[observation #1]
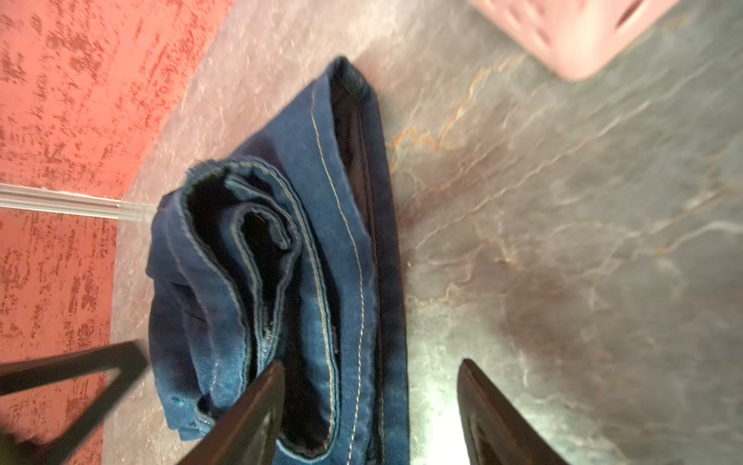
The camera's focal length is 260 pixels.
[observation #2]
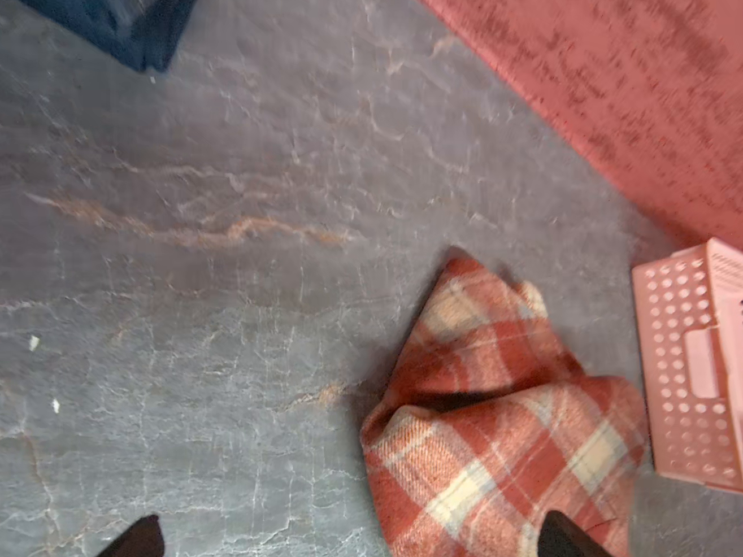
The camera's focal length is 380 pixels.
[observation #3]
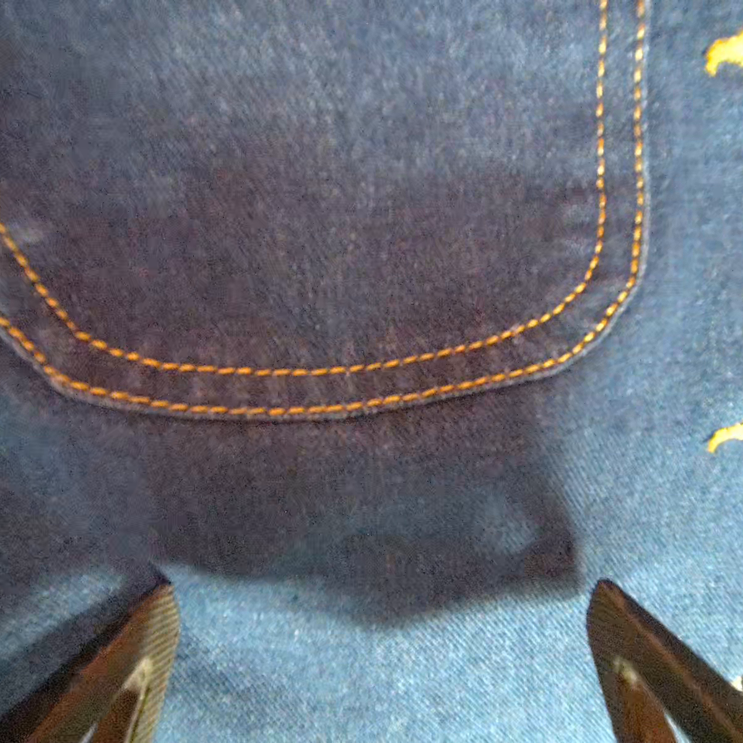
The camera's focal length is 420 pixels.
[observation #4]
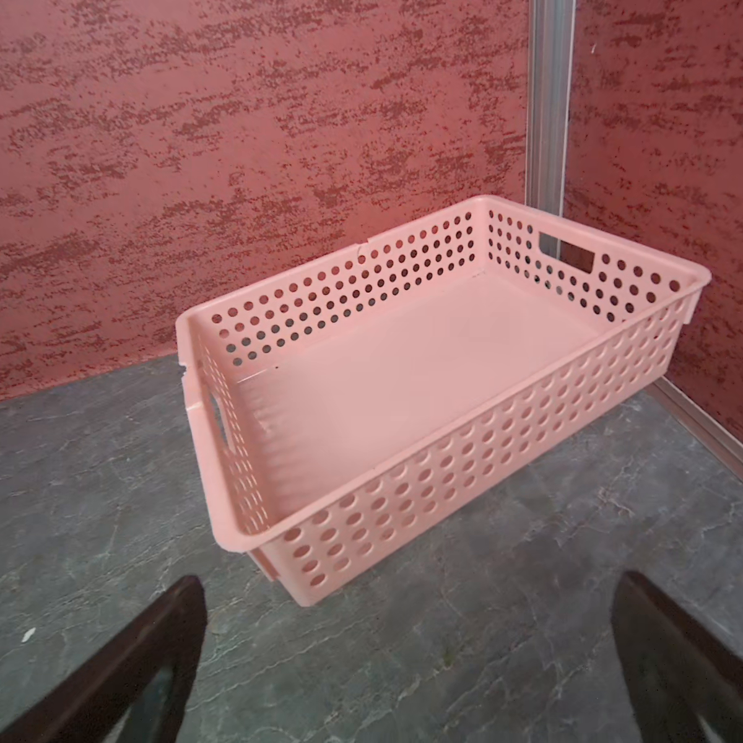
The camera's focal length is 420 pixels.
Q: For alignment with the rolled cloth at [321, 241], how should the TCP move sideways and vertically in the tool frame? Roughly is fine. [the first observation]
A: left 0.02 m and up 0.01 m
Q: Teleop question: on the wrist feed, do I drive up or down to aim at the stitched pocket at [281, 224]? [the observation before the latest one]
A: up
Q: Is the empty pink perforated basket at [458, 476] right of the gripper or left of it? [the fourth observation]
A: right
